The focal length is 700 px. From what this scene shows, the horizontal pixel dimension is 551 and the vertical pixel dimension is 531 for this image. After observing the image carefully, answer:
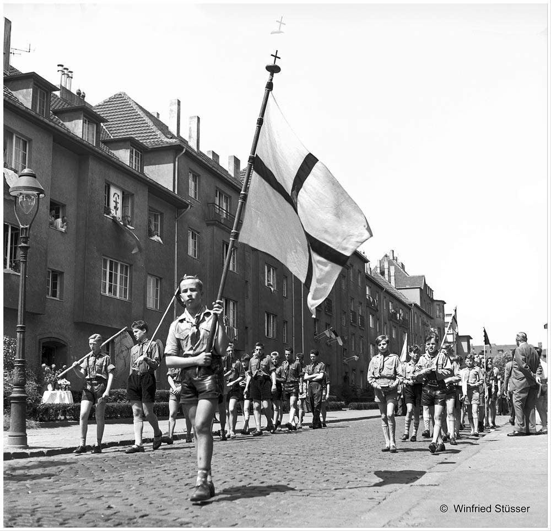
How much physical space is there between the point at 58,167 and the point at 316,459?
58.5 ft

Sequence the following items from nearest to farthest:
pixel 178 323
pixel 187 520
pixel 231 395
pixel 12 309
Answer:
pixel 187 520
pixel 178 323
pixel 231 395
pixel 12 309

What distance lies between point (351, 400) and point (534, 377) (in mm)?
34472

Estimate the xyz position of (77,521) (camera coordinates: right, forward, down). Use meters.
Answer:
(-1.40, 4.95, 1.81)

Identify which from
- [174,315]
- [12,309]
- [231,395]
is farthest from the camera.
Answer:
[174,315]

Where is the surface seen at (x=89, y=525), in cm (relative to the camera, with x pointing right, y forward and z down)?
(-128, 482, 178)

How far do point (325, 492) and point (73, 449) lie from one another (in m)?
5.88

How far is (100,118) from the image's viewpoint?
26.9 meters

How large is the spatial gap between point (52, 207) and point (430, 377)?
17209 millimetres

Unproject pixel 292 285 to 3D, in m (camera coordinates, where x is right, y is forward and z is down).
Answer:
(1.07, 44.56, 1.26)

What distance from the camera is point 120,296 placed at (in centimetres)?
2678

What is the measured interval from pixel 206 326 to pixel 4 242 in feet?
55.7

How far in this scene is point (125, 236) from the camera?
2709 cm

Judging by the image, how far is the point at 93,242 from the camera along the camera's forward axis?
25.2 m

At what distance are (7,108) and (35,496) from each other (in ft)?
58.3

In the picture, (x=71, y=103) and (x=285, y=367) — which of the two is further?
(x=71, y=103)

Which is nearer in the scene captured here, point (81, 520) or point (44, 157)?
point (81, 520)

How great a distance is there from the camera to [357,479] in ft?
24.0

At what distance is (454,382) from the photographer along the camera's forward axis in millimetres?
11156

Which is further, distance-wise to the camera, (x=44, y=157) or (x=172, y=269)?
(x=172, y=269)

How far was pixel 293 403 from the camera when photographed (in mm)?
17016

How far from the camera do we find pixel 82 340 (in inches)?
966

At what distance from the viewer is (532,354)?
13.4 metres
